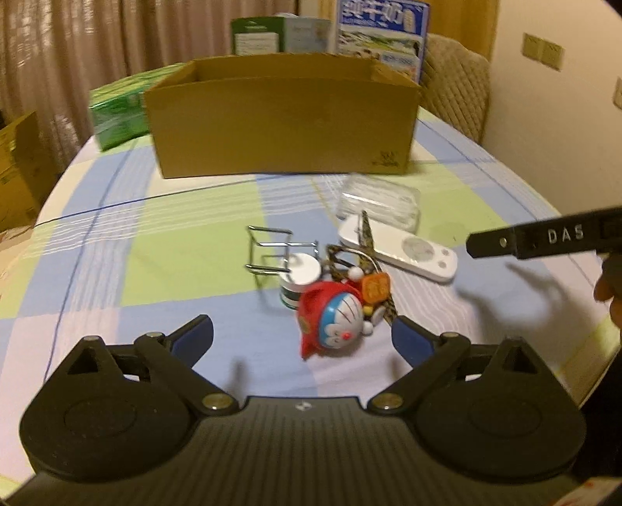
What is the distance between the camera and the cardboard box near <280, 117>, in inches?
12.2 inches
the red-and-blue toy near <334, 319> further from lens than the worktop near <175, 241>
No
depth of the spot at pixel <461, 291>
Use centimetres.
23.4 centimetres
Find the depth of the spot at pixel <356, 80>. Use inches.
11.0 inches
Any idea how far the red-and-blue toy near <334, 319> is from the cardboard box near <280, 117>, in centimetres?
24.3 centimetres
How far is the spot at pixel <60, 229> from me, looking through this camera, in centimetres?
28.6 centimetres
